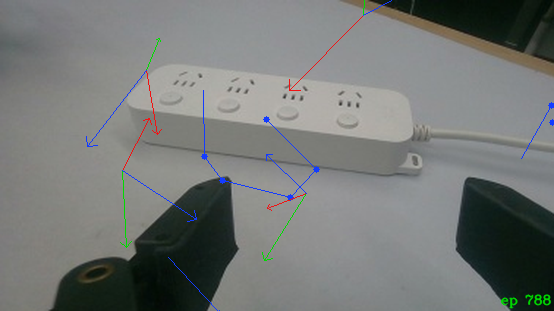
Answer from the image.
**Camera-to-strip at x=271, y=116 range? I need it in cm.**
approximately 21.8 cm

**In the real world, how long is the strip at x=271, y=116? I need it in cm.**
approximately 19.8 cm

